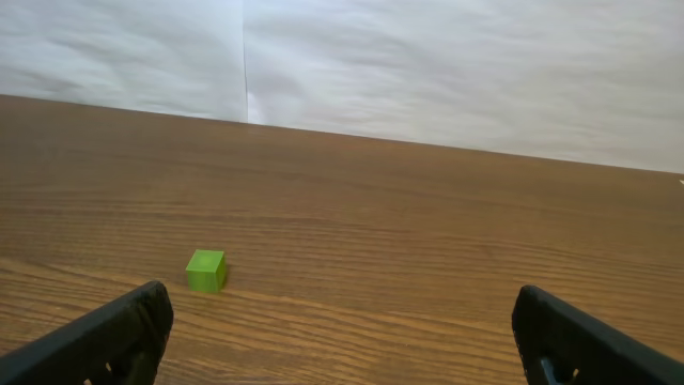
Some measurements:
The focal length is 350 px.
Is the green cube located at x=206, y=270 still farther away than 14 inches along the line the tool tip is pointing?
no

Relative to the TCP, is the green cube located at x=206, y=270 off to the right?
no

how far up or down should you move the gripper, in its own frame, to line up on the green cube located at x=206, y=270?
down by 5.1 inches

